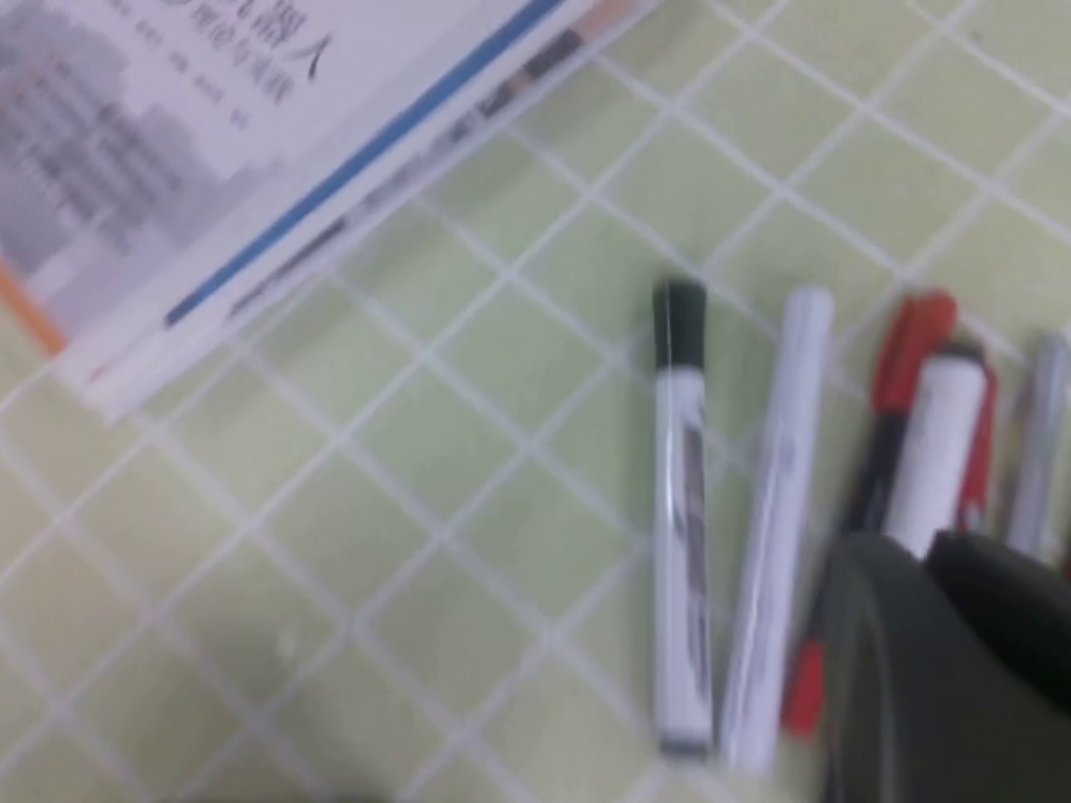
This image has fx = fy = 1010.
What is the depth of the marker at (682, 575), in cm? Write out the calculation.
Real size ≈ 14.0 cm
Edge pixels: (681, 280), (683, 753)
Size in the image = sqrt((683 - 681)^2 + (753 - 280)^2) = 473 px
Depth = focal length * real size / size in the image = 1010 * 14.0 / 473 = 29.9 cm
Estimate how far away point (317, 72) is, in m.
0.325
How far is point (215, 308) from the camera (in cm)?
33.5
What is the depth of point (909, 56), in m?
0.339
